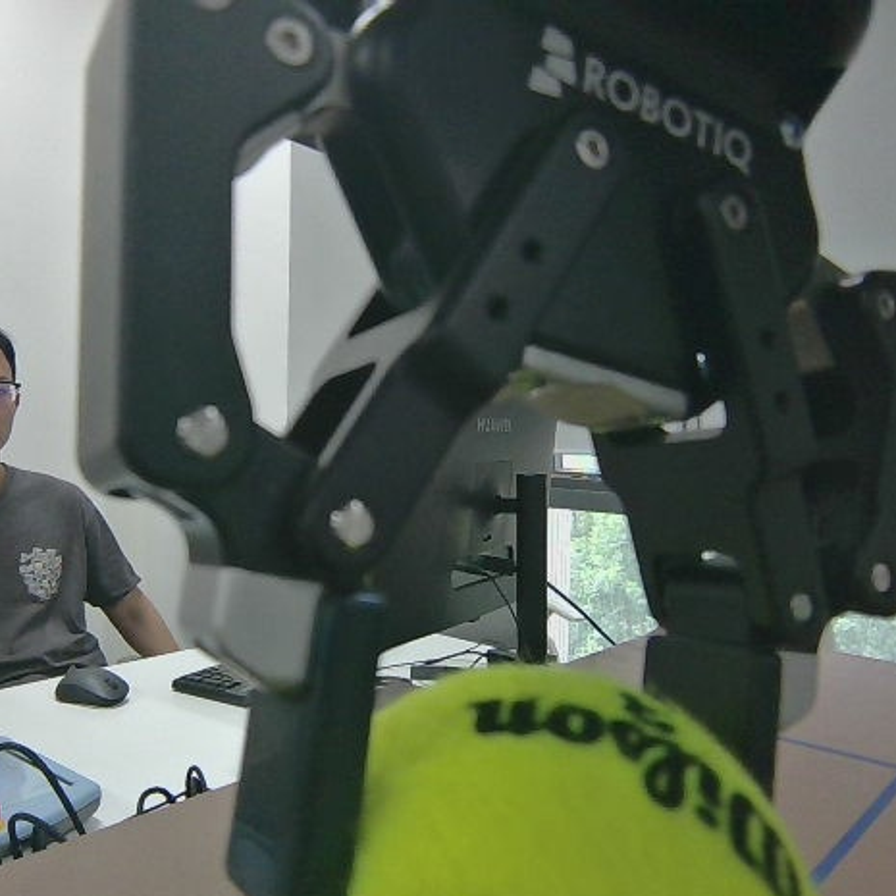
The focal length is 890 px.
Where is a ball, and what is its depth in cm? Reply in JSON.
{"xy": [536, 794], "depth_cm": 9.9}
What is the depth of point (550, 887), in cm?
9.2
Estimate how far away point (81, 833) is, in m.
0.661
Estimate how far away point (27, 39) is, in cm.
236.0
